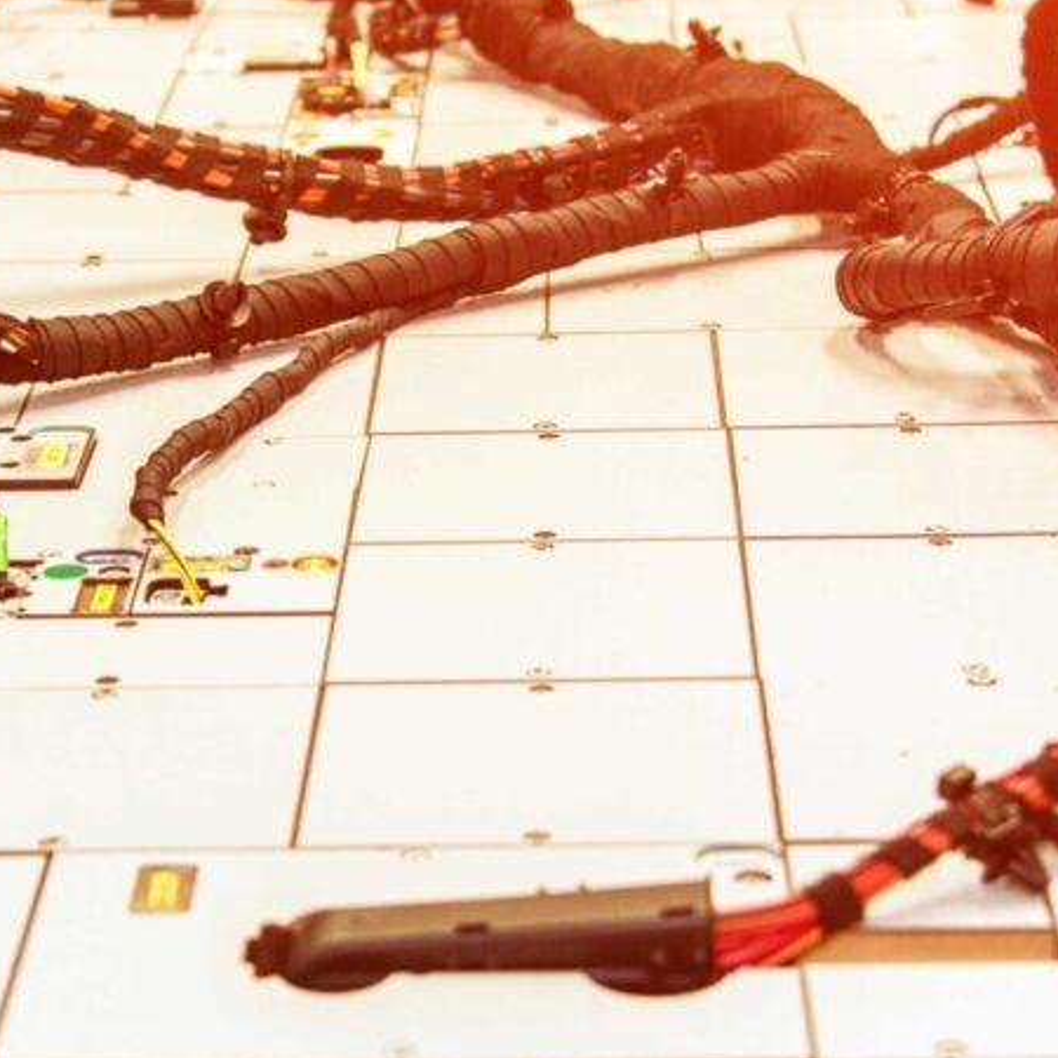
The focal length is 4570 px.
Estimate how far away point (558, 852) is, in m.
1.550
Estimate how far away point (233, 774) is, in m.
1.589
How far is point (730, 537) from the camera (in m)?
1.709
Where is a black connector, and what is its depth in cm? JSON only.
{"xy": [501, 936], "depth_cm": 150.4}
